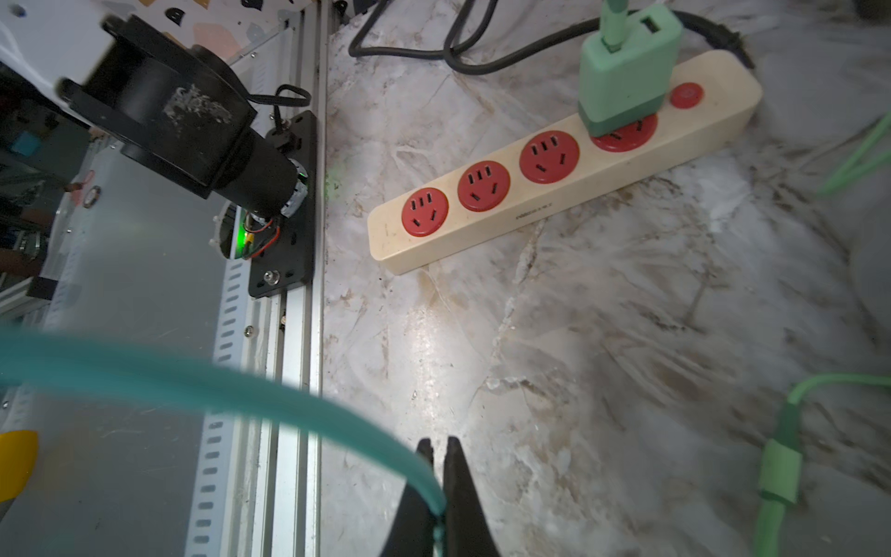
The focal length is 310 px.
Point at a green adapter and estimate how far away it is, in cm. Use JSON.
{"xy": [629, 55], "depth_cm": 14.9}
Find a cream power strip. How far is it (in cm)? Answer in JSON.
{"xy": [555, 169], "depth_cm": 19.6}
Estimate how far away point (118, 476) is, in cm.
29.8
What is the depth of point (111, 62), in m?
0.19
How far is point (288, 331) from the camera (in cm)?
27.7
